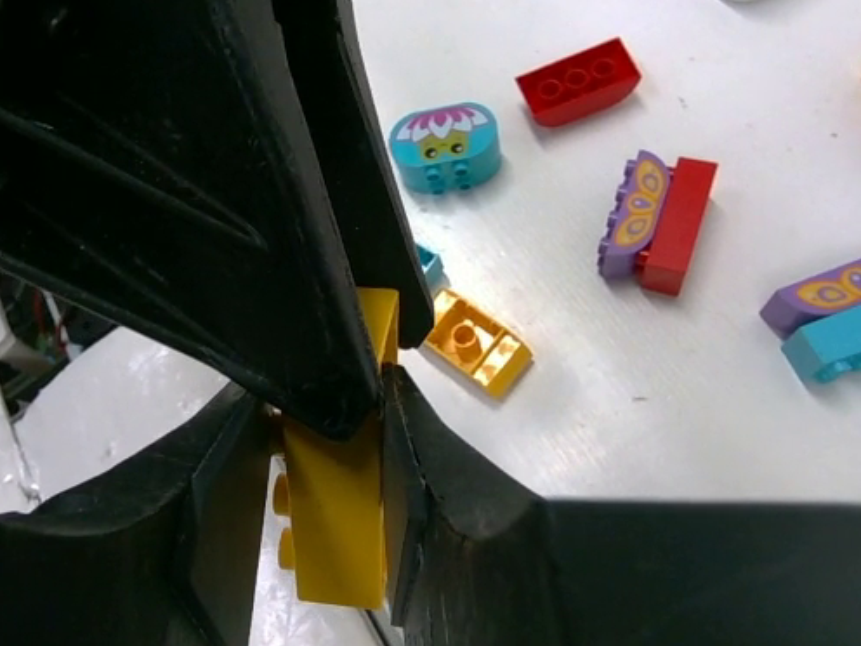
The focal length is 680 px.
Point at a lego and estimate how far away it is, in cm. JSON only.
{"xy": [592, 80], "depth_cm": 39.4}
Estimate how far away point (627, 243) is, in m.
0.338
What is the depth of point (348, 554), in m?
0.147
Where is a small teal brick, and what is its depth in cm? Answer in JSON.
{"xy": [832, 346], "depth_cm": 29.5}
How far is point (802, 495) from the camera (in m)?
0.305
